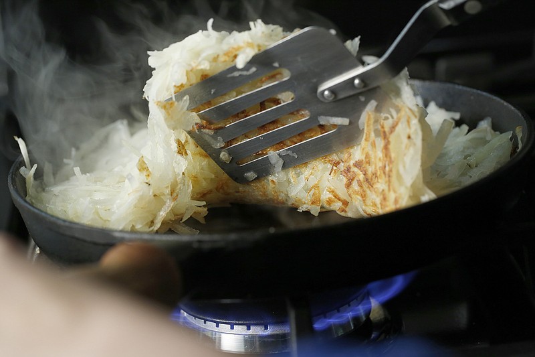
What's the difference between how far the pan interior at x=309, y=221 is and how far pixel x=27, y=272 is from the camera? Measure in centimeters.
Answer:
11.3 cm
What's the difference between how far pixel x=34, y=124 is and how far the gas stove burner at x=272, y=319 is from the camera? Measure in centimeters.
Answer:
17.7 cm
Tell me how far it is between the gas stove burner at x=272, y=319 and the spatula slot at x=243, y=96. Measure in centimeters.
Answer:
10.9 cm
Estimate, in the real 3D scene, the distance from pixel x=34, y=124 to the pan interior at x=309, y=221. Measure in centimeters.
Answer:
23.9 cm
Taking depth into account, what's the distance between pixel x=27, y=272 and pixel x=350, y=177? Measure in centimeters.
Answer:
16.5 cm
Tell me how far into the scene the spatula slot at x=243, y=96 sits, measured from the camera. Measure in centimeters.
Answer:
41.5 cm
